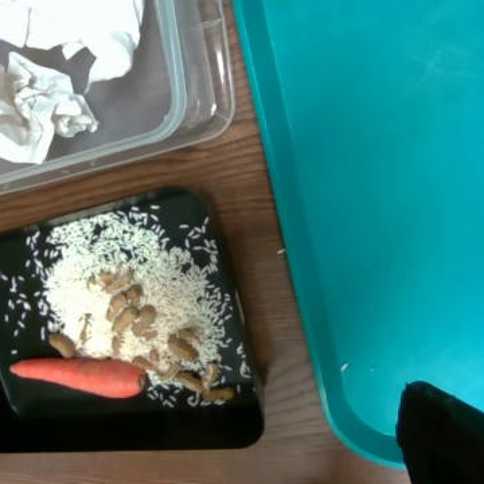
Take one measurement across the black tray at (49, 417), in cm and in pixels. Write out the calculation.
Real size ≈ 19.4 cm
Edges: (58, 218), (119, 449)
Size in the image = √((119 - 58)² + (449 - 218)²) = 239 px
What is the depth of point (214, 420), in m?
0.338
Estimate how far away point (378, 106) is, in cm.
25.8
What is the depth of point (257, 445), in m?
0.343
